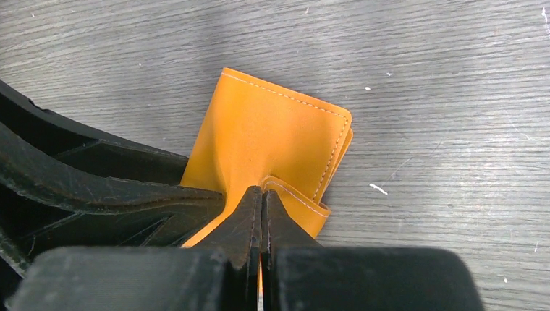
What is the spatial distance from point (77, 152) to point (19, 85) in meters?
0.156

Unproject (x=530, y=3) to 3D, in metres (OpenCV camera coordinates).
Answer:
(0.109, -0.065, 0.137)

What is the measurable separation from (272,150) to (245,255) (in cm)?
8.8

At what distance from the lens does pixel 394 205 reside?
0.157 meters

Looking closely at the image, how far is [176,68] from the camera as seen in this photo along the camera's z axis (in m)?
0.187

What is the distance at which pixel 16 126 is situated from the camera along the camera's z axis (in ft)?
0.337

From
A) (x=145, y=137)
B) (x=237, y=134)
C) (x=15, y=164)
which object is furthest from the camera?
(x=145, y=137)

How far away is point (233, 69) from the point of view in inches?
6.95

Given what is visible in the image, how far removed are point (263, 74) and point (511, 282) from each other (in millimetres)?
158

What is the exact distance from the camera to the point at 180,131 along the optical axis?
0.188 meters

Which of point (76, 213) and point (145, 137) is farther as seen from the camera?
point (145, 137)

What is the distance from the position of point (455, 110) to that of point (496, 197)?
0.145 ft

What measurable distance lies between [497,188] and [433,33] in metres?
0.078

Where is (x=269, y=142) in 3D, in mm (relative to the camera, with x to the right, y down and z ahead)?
(-3, -6, 157)

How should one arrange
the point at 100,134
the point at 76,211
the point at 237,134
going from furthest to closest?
the point at 237,134, the point at 100,134, the point at 76,211

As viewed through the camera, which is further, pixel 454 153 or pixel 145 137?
pixel 145 137

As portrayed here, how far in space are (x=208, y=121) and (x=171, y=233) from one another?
2.40 inches

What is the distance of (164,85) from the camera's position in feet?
0.622

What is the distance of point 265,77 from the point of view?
0.564ft

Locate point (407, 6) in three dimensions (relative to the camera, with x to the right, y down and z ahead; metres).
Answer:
(0.063, -0.071, 0.150)

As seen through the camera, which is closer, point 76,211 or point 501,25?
point 76,211

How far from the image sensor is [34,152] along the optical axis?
3.11 inches

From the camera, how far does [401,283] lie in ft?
0.105
